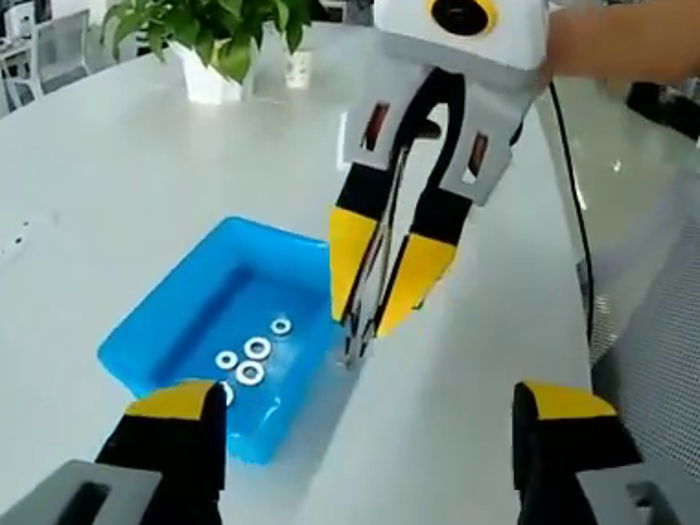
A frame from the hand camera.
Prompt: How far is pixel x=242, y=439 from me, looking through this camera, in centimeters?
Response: 18.0 cm

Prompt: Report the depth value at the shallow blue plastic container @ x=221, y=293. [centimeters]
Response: 31.5 cm

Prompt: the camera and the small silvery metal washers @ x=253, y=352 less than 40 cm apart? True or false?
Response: true

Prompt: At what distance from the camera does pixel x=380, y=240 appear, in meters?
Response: 0.174 m

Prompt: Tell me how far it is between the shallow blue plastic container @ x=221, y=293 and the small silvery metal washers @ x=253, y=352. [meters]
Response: 0.066 m

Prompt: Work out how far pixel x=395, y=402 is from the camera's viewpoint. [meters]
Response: 0.258 m

